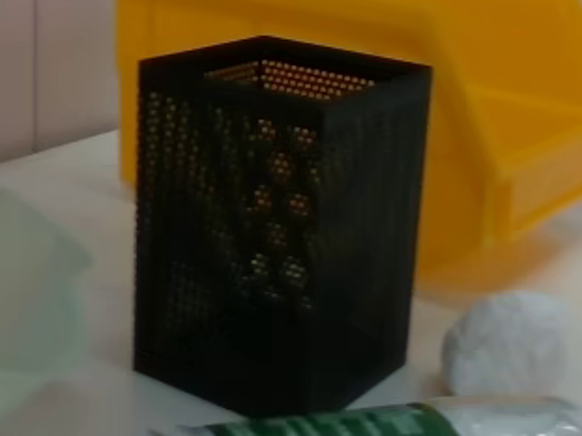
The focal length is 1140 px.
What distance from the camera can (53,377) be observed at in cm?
28.1

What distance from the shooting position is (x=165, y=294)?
370mm

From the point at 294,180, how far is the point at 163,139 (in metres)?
0.05

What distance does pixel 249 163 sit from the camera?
0.34 meters

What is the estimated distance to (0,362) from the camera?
35.4 cm

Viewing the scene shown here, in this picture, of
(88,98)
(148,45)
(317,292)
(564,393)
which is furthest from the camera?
(88,98)

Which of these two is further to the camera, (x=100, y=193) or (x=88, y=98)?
(x=88, y=98)

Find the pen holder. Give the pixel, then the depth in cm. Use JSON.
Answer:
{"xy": [277, 225], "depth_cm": 34.1}

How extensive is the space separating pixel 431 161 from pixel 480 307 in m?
0.09

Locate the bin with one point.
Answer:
[436,92]

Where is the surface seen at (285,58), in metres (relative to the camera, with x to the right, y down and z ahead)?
(-0.002, -0.057, 0.405)

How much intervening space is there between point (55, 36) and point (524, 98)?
0.842ft

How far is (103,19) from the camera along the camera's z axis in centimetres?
65.0

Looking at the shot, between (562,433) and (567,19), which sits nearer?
(562,433)

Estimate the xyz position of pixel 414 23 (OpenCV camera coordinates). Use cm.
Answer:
(4.7, -7.4, 43.2)

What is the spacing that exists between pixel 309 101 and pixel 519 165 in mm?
151

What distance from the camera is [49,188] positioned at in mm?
563

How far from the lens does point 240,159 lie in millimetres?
341

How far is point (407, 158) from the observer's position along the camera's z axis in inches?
14.63
